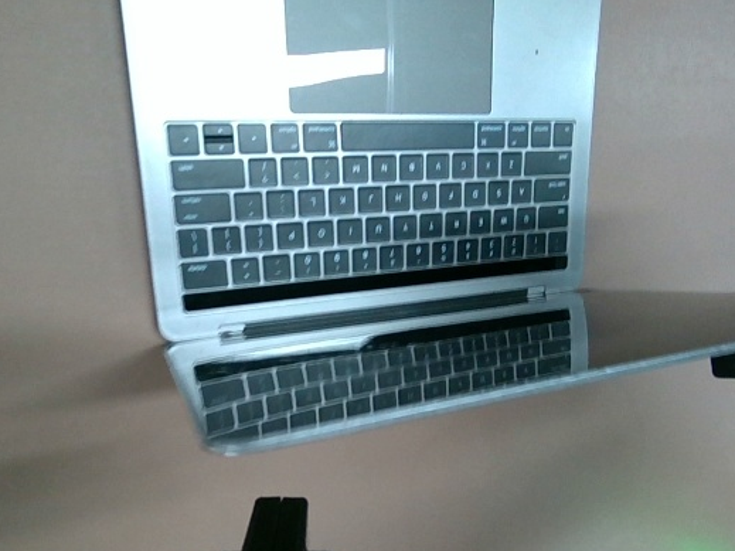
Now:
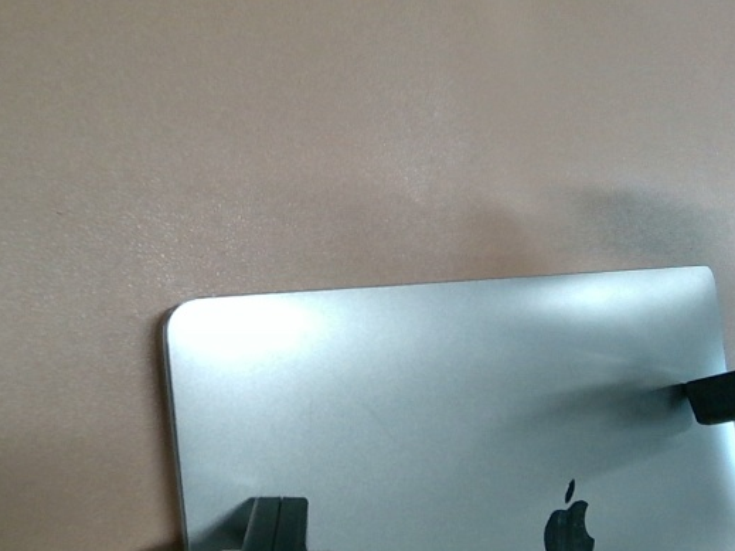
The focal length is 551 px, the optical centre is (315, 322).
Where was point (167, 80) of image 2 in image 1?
out of view
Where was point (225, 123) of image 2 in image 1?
out of view
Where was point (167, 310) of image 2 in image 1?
out of view
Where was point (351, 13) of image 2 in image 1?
out of view
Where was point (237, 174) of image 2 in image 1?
out of view
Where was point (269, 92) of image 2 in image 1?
out of view
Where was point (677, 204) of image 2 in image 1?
out of view
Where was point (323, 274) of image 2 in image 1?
out of view
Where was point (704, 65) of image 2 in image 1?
out of view
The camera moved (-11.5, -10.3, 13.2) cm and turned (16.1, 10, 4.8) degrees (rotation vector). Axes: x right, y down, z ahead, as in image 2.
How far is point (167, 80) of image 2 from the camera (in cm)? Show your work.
In image 1: out of view, so can't triangulate
Estimated depth: about 16.5 cm
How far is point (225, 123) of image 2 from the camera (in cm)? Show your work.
In image 1: out of view, so can't triangulate
Estimated depth: about 17.4 cm
